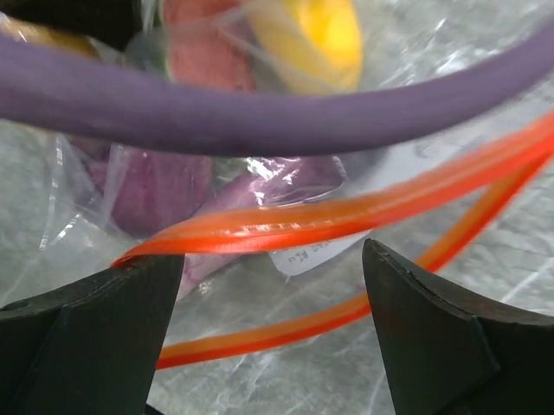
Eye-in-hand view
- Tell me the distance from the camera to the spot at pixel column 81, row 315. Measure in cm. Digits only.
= 7.7
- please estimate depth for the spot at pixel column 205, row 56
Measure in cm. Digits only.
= 19.5
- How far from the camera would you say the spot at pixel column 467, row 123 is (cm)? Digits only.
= 22.1
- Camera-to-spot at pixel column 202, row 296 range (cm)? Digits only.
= 21.2
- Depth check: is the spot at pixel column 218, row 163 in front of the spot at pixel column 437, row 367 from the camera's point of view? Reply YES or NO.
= NO
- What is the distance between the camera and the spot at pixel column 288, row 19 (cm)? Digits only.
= 19.2
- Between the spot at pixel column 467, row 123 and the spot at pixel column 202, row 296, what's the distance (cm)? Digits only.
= 20.4
